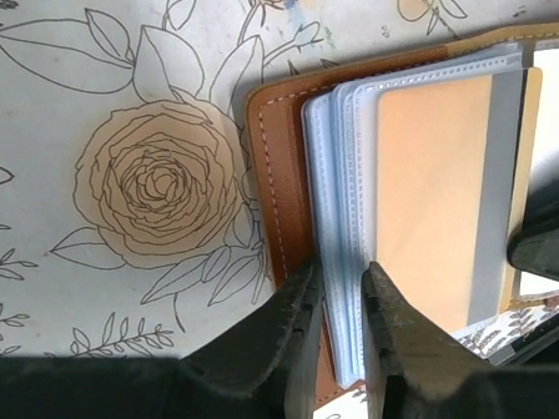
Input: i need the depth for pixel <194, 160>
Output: 13.0 centimetres
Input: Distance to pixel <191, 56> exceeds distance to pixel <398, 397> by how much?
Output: 6.2 centimetres
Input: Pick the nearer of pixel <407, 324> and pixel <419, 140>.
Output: Pixel <407, 324>
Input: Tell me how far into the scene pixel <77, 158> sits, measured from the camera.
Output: 12.0 centimetres
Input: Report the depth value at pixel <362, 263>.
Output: 14.7 centimetres
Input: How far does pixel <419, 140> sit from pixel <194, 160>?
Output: 5.7 centimetres
